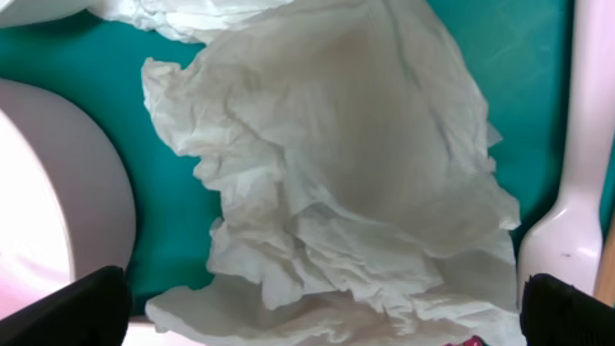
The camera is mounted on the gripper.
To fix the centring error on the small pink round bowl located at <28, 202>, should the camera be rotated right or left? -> left
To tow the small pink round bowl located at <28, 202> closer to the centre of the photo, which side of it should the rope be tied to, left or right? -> right
